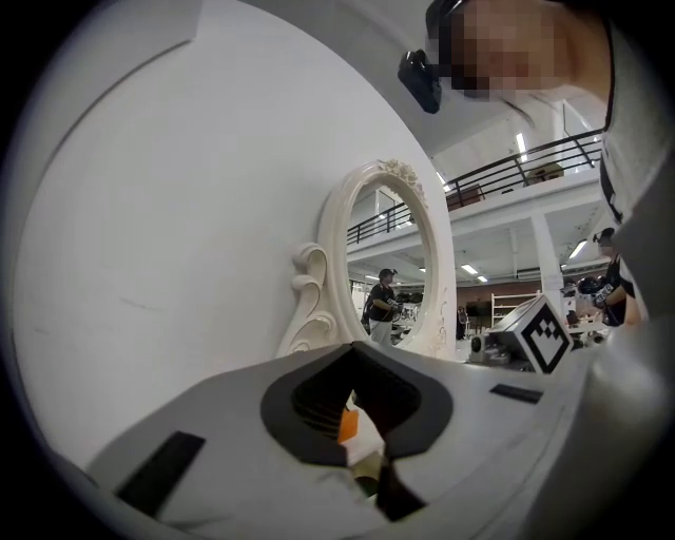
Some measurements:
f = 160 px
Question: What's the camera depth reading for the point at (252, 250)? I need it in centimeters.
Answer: Around 26.1 centimetres

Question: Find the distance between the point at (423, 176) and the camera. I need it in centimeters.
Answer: Around 74.0 centimetres

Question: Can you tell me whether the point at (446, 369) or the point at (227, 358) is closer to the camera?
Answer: The point at (446, 369)

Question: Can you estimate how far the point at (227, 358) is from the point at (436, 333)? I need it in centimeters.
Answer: Around 64.6 centimetres

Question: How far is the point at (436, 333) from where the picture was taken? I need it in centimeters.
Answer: Around 53.4 centimetres

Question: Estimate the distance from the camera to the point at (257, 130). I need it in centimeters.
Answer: Around 27.8 centimetres

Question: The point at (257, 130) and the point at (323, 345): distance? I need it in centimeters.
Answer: Around 50.2 centimetres

